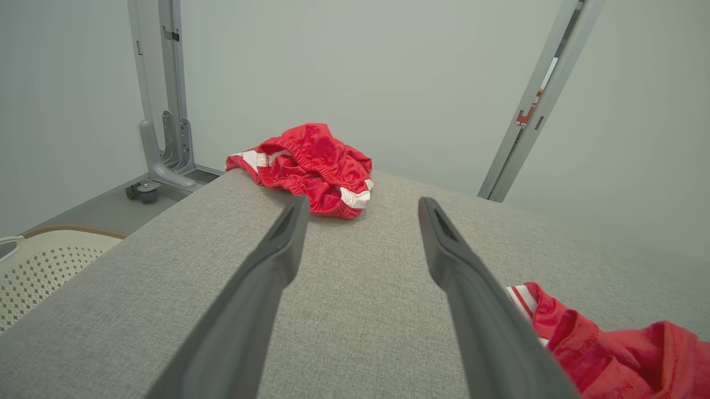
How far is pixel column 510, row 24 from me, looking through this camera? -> 61.2 centimetres
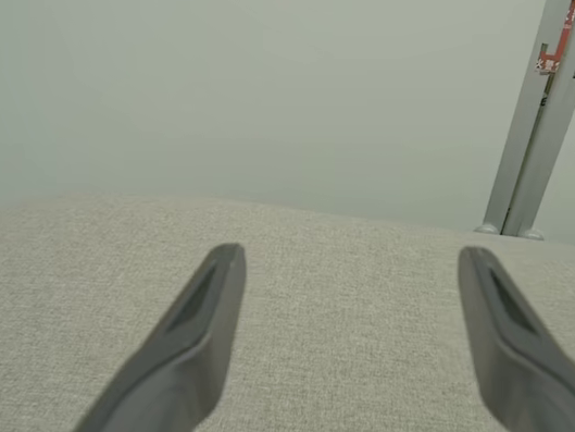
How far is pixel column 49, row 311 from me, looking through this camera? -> 32.4 centimetres
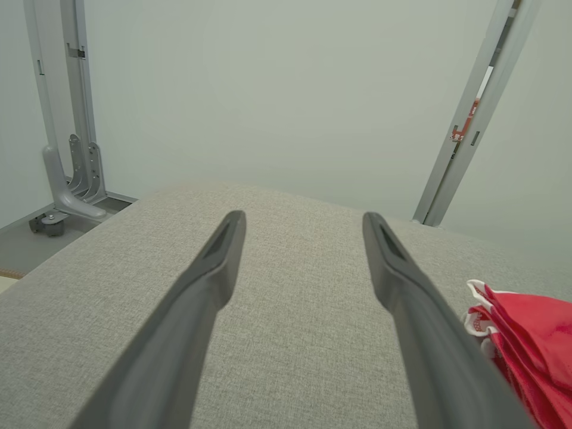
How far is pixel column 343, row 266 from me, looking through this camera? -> 34.2 centimetres
